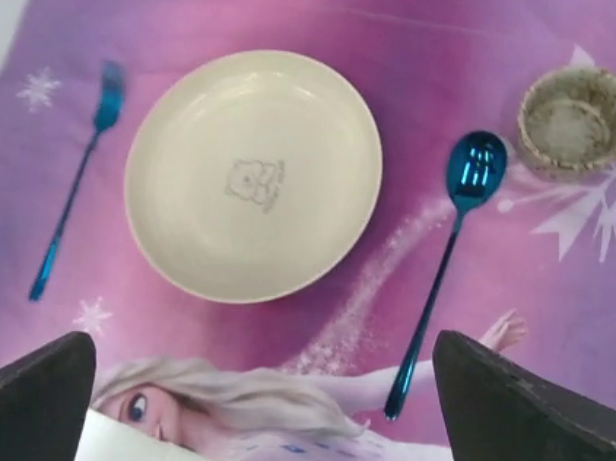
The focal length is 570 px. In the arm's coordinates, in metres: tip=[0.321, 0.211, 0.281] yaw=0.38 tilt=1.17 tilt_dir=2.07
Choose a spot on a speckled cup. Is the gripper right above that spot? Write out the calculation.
Speckled cup: at (580, 114)
Where the gripper would land: (362, 397)
Offset right in the image: about 0.160 m
Offset up in the image: about 0.191 m
Image right, in the arm's axes = (cos(yaw), sin(yaw)) = (cos(0.38), sin(0.38)) = (0.929, 0.371)
Image up, in the arm's axes = (-sin(yaw), cos(yaw)) = (-0.371, 0.929)
Move = offset right * image right + offset up * image up = 0.160 * (0.929, 0.371) + 0.191 * (-0.371, 0.929) = (0.078, 0.237) m
New position = tip + move = (0.321, 0.211) + (0.078, 0.237) = (0.399, 0.448) m
Length of the move = sqrt(0.078^2 + 0.237^2) = 0.250 m
Lined up (within 0.02 m)? 0.250 >= 0.02, so no
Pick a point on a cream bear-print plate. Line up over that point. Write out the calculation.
Cream bear-print plate: at (253, 172)
Where the gripper would land: (362, 397)
Offset right in the image: about -0.078 m
Offset up in the image: about 0.173 m
Image right, in the arm's axes = (cos(yaw), sin(yaw)) = (cos(0.38), sin(0.38)) = (0.929, 0.371)
Image up, in the arm's axes = (-sin(yaw), cos(yaw)) = (-0.371, 0.929)
Move = offset right * image right + offset up * image up = -0.078 * (0.929, 0.371) + 0.173 * (-0.371, 0.929) = (-0.137, 0.132) m
New position = tip + move = (0.321, 0.211) + (-0.137, 0.132) = (0.184, 0.343) m
Length of the move = sqrt((-0.137)^2 + 0.132^2) = 0.190 m
Lined up before moving (within 0.02 m)? 0.190 >= 0.02, so no
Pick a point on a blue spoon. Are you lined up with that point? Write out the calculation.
Blue spoon: at (476, 165)
Where the gripper would land: (362, 397)
Offset right in the image: about 0.086 m
Offset up in the image: about 0.154 m
Image right, in the arm's axes = (cos(yaw), sin(yaw)) = (cos(0.38), sin(0.38)) = (0.929, 0.371)
Image up, in the arm's axes = (-sin(yaw), cos(yaw)) = (-0.371, 0.929)
Move = offset right * image right + offset up * image up = 0.086 * (0.929, 0.371) + 0.154 * (-0.371, 0.929) = (0.023, 0.175) m
New position = tip + move = (0.321, 0.211) + (0.023, 0.175) = (0.344, 0.386) m
Length of the move = sqrt(0.023^2 + 0.175^2) = 0.177 m
Lined up (within 0.02 m)? 0.177 >= 0.02, so no
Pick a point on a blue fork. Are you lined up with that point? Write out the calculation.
Blue fork: at (113, 97)
Where the gripper would land: (362, 397)
Offset right in the image: about -0.208 m
Offset up in the image: about 0.260 m
Image right, in the arm's axes = (cos(yaw), sin(yaw)) = (cos(0.38), sin(0.38)) = (0.929, 0.371)
Image up, in the arm's axes = (-sin(yaw), cos(yaw)) = (-0.371, 0.929)
Move = offset right * image right + offset up * image up = -0.208 * (0.929, 0.371) + 0.260 * (-0.371, 0.929) = (-0.290, 0.164) m
New position = tip + move = (0.321, 0.211) + (-0.290, 0.164) = (0.031, 0.375) m
Length of the move = sqrt((-0.290)^2 + 0.164^2) = 0.333 m
Lined up (within 0.02 m)? 0.333 >= 0.02, so no
